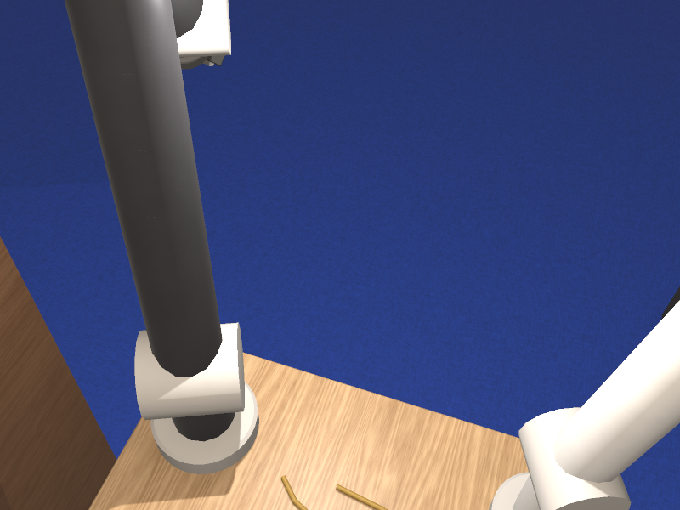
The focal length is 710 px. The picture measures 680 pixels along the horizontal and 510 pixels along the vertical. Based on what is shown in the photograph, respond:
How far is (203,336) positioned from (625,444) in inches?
15.52

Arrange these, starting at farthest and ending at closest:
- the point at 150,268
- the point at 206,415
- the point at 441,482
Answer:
the point at 441,482
the point at 206,415
the point at 150,268

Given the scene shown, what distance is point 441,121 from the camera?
2566 mm

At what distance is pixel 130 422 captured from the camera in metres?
1.788

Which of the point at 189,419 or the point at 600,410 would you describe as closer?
the point at 600,410

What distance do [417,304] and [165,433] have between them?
1.282 meters

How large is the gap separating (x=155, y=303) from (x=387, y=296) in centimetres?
142.7

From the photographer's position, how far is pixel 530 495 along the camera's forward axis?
714 millimetres

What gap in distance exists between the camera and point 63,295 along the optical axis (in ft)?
6.680

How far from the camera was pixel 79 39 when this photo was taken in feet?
1.673

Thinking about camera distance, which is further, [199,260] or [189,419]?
[189,419]

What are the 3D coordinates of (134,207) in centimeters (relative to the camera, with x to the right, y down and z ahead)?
(-17.1, -3.9, 59.3)

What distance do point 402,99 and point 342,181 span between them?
19.32 inches

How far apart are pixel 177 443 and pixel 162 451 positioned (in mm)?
20

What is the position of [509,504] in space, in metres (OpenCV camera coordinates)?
(0.187, 0.275, 0.786)

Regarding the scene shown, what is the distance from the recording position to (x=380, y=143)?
2.483 metres

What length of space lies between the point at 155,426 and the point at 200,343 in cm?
19.1

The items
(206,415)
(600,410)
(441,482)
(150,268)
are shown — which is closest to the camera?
(600,410)

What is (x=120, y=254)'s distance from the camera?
84.14 inches

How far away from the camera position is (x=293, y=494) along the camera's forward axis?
0.818 metres

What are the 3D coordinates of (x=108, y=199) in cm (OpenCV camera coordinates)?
(-74.2, -17.8, 228.4)

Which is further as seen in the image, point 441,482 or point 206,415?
point 441,482

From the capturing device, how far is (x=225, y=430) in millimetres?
835
